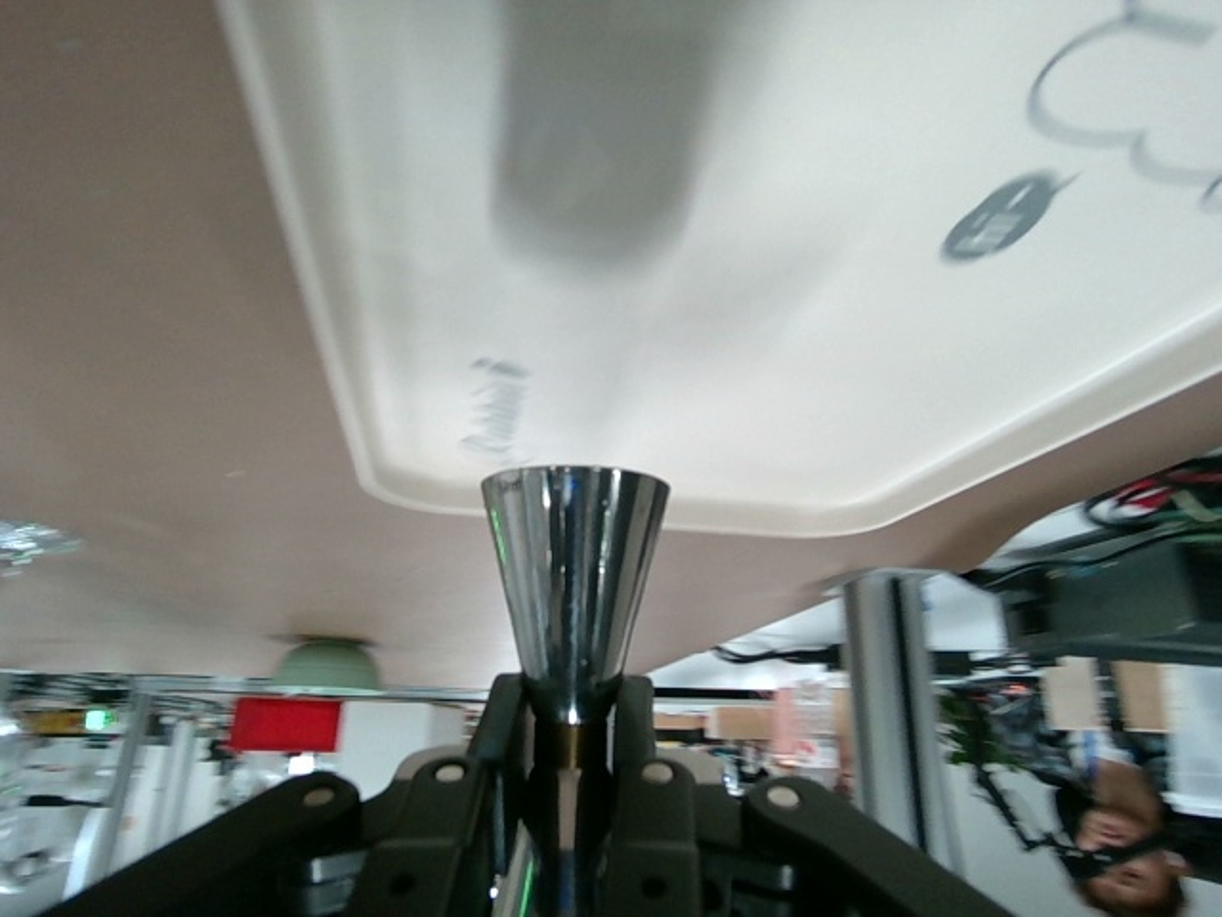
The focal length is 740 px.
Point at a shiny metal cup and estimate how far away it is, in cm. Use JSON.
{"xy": [575, 530], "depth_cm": 13.8}
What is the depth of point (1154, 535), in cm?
36.0
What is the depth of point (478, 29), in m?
0.112
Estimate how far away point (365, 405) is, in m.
0.235
